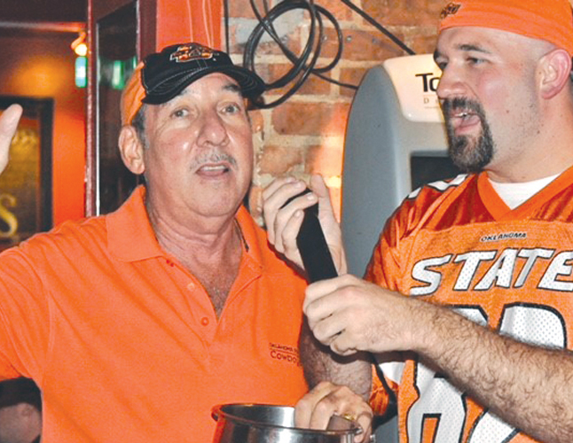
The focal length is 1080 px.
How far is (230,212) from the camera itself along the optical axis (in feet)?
7.52

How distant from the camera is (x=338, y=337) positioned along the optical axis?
174 cm

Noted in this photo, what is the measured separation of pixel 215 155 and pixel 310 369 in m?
0.49

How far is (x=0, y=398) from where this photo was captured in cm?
386

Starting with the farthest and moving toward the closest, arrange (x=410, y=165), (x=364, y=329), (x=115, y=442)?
(x=410, y=165), (x=115, y=442), (x=364, y=329)

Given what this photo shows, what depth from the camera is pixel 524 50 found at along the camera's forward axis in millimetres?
2184

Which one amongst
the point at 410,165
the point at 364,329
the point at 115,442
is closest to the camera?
the point at 364,329

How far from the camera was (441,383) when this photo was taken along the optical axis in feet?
6.79

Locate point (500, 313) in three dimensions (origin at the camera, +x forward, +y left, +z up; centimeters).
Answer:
(199, -39, -17)

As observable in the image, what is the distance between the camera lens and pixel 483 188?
2188mm

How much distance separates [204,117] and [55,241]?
0.41m

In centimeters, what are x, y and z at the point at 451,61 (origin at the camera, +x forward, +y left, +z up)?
(221, -34, 33)

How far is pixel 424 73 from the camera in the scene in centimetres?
266

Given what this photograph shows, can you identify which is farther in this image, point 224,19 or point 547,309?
point 224,19

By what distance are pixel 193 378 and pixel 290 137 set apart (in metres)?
0.92

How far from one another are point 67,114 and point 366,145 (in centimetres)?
468

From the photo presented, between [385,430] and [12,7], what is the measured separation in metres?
3.45

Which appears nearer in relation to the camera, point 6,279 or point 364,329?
point 364,329

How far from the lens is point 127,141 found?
242 centimetres

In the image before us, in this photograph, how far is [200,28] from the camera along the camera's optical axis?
275 cm

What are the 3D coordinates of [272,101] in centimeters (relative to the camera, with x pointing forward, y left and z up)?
(283, 4, 31)

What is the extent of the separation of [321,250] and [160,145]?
620 mm
